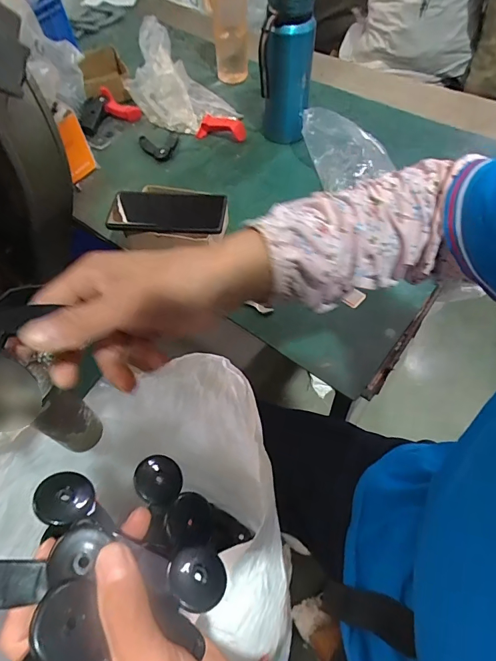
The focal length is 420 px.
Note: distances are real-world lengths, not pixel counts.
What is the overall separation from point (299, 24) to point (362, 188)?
0.384 meters

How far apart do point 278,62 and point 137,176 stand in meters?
0.276

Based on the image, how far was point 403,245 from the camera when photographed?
1.068 feet

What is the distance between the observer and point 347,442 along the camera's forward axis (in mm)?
590

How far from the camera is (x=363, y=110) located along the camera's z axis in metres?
0.891

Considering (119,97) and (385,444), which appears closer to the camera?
(385,444)

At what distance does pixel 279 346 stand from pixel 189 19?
0.729 meters

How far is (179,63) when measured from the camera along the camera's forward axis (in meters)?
0.727

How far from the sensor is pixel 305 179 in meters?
0.710

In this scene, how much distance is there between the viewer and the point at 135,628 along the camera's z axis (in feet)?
0.658

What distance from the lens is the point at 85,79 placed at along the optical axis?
67.3 cm

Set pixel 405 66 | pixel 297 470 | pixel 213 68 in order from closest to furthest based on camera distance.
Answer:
1. pixel 297 470
2. pixel 213 68
3. pixel 405 66

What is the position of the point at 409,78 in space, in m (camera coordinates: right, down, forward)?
(0.751, -1.177, 1.944)

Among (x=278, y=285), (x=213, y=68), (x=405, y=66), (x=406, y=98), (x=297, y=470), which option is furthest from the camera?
(x=405, y=66)

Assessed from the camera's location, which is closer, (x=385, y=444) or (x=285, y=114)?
(x=385, y=444)

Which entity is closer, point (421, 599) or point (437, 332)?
point (421, 599)

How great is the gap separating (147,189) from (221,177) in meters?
0.160

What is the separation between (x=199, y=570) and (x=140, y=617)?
0.046 metres

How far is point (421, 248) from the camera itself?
1.077ft

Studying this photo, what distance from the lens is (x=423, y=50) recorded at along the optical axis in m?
1.793

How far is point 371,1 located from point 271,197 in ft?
4.492

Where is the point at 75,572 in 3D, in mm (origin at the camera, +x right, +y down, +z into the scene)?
(-88, 123, 212)

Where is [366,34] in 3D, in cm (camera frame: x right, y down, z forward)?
(46.7, -116.8, 164.4)
